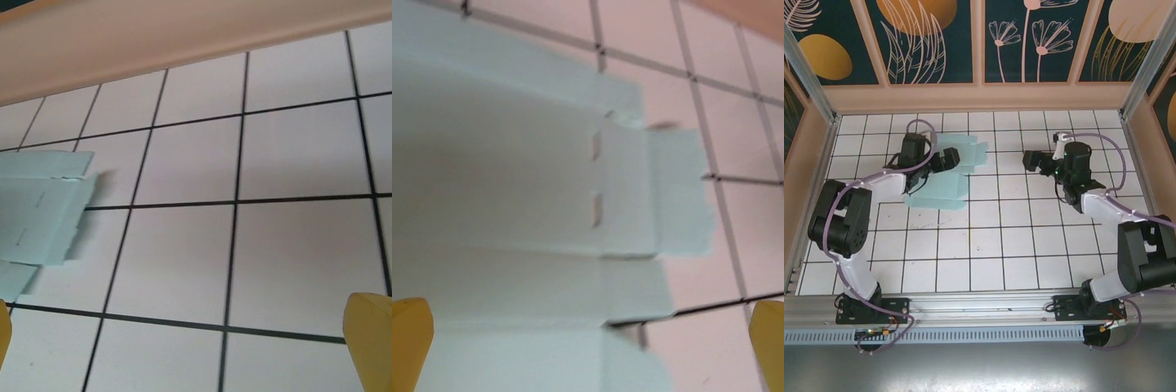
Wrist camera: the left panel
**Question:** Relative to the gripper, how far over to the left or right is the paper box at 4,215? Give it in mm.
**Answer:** Estimate: 189 mm to the left.

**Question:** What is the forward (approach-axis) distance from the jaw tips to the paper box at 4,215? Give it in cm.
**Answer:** Around 26.6 cm to go.

